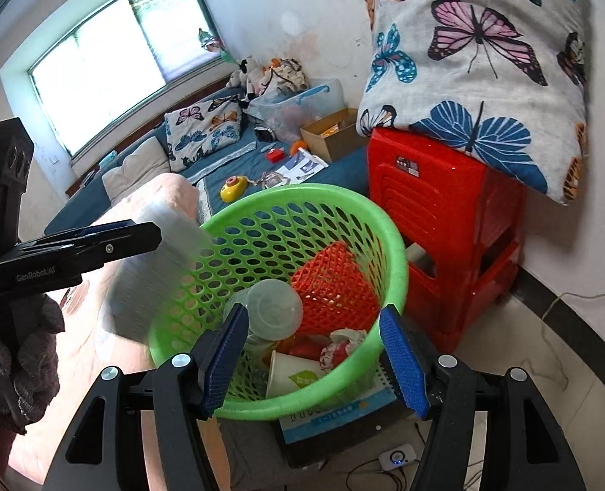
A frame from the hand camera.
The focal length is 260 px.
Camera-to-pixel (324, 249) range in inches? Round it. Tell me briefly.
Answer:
The distance between the lens and pixel (324, 249) is 14 inches.
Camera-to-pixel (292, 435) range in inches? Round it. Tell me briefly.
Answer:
The distance between the lens and pixel (292, 435) is 13 inches.
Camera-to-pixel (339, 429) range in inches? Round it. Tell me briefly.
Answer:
The distance between the lens and pixel (339, 429) is 13 inches.
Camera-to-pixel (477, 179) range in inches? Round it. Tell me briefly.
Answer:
The distance between the lens and pixel (477, 179) is 12 inches.
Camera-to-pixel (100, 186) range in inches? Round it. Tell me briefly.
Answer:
The distance between the lens and pixel (100, 186) is 63 inches.
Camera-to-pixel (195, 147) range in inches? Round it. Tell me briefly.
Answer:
The distance between the lens and pixel (195, 147) is 64 inches.
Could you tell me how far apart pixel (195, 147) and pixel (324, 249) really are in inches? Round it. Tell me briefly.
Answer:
distance from pixel (195, 147) to pixel (324, 249) is roughly 65 inches
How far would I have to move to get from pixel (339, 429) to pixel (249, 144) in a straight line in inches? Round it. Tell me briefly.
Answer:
distance from pixel (339, 429) to pixel (249, 144) is roughly 57 inches
